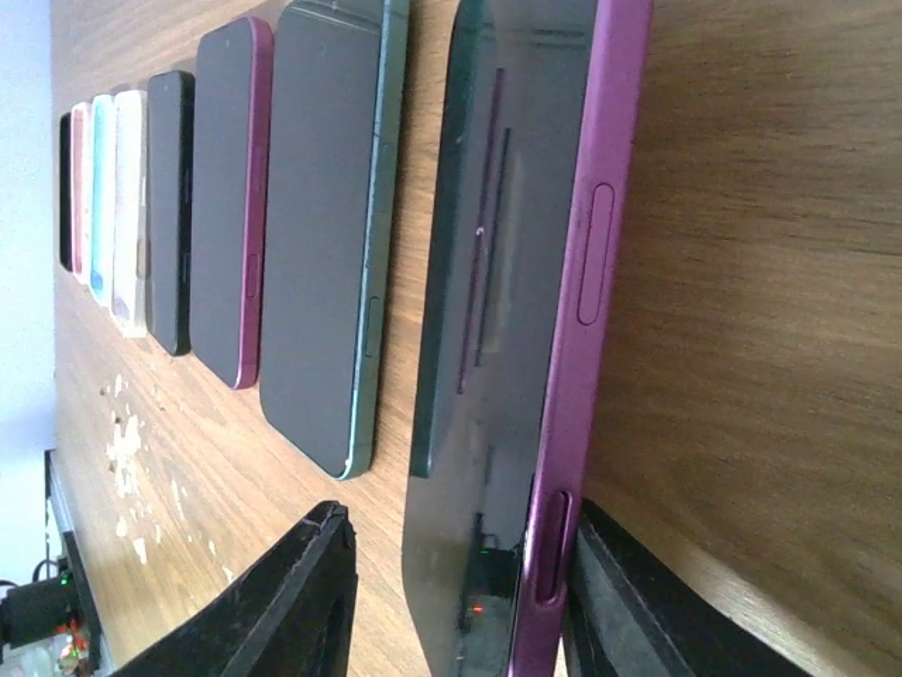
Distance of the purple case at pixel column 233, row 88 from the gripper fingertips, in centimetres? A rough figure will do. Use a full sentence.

Measured at the fingertips, my distance to the purple case at pixel column 233, row 88 is 20 cm.

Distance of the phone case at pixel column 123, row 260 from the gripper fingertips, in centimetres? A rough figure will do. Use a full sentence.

Measured at the fingertips, my distance to the phone case at pixel column 123, row 260 is 38 cm.

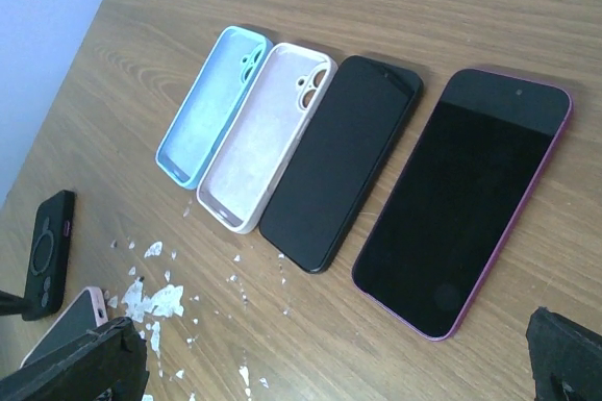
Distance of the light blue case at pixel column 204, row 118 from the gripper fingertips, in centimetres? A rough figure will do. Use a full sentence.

Measured at the fingertips, my distance to the light blue case at pixel column 204, row 118 is 33 cm.

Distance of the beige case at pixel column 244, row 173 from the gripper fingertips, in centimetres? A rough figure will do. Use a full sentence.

Measured at the fingertips, my distance to the beige case at pixel column 244, row 173 is 25 cm.

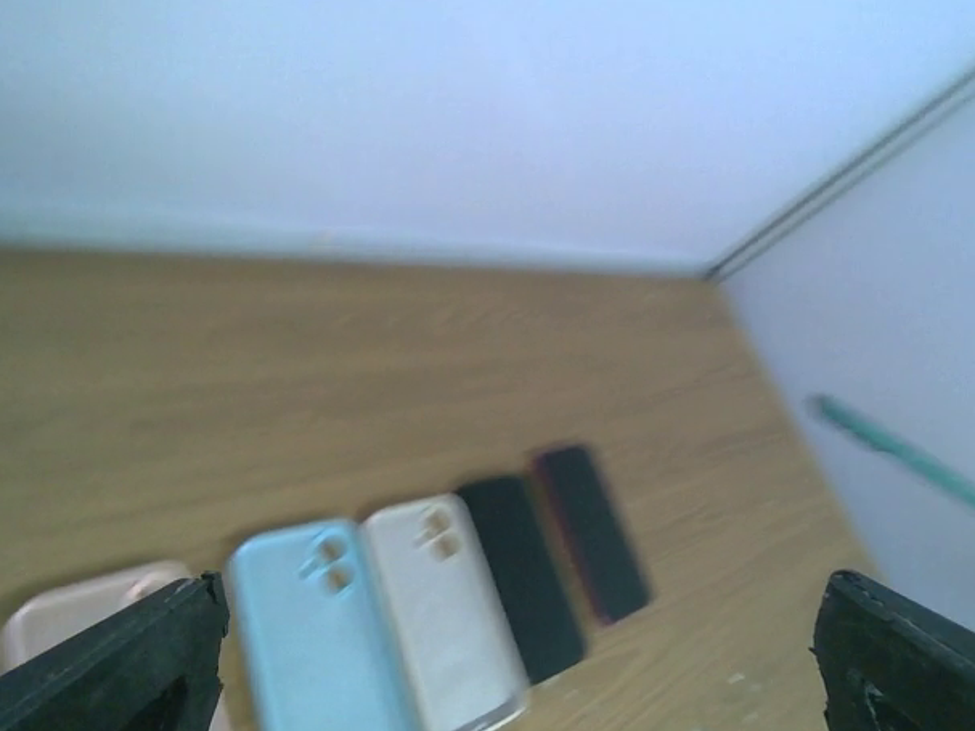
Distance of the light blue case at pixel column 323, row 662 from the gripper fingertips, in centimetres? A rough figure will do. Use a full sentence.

Measured at the fingertips, my distance to the light blue case at pixel column 323, row 662 is 31 cm.

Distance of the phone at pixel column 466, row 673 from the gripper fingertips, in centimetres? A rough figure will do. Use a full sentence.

Measured at the fingertips, my distance to the phone at pixel column 466, row 673 is 34 cm.

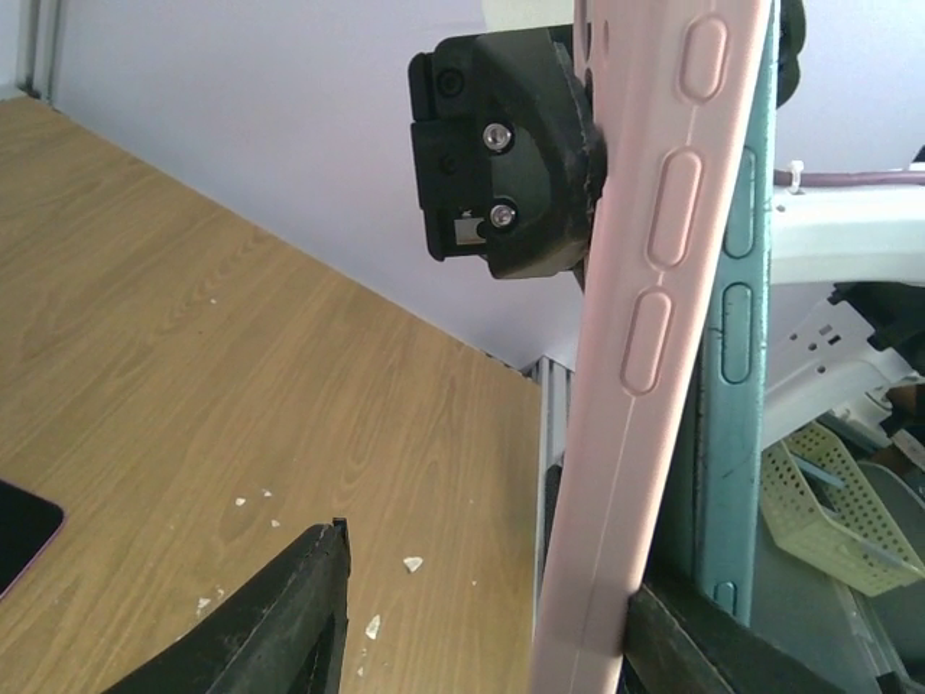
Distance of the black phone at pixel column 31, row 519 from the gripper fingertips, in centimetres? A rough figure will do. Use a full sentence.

Measured at the fingertips, my distance to the black phone at pixel column 31, row 519 is 37 cm.

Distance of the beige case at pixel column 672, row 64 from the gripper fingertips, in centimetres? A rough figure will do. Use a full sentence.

Measured at the fingertips, my distance to the beige case at pixel column 672, row 64 is 8 cm.

